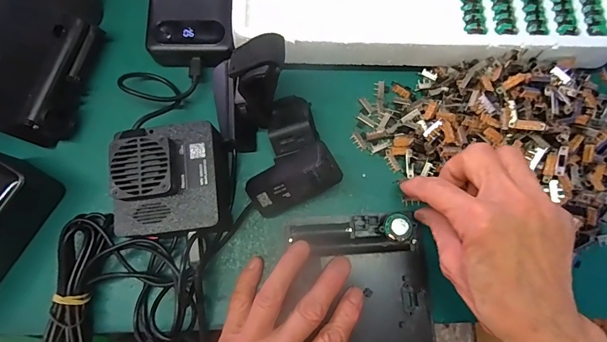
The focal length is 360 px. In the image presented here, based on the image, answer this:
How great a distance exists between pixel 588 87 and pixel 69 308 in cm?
42.4

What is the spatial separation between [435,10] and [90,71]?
0.295 meters

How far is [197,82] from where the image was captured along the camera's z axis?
0.301m

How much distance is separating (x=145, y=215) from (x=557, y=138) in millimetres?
298

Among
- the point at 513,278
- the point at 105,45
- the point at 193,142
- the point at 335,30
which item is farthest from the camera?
the point at 105,45

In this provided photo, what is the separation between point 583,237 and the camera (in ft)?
0.944

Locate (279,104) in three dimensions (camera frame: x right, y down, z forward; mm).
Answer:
(-19, -52, 282)

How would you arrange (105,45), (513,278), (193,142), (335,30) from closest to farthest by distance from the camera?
(513,278) → (193,142) → (335,30) → (105,45)

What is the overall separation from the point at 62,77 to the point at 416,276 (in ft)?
1.045

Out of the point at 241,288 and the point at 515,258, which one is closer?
the point at 515,258

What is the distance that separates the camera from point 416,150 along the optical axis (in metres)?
0.287

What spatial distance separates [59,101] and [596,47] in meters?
0.423

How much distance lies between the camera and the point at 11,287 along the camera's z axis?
0.275 m

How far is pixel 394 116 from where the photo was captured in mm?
303

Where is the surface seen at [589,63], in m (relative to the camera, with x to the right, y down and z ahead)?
(0.239, -0.089, 0.301)

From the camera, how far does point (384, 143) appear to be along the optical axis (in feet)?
0.983

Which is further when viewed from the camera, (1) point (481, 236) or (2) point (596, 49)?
(2) point (596, 49)

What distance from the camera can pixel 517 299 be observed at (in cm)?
19.5

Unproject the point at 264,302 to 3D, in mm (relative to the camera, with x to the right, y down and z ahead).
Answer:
(-26, 88, 242)

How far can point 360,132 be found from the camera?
0.302 m

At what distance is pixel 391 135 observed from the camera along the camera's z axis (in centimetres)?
29.7
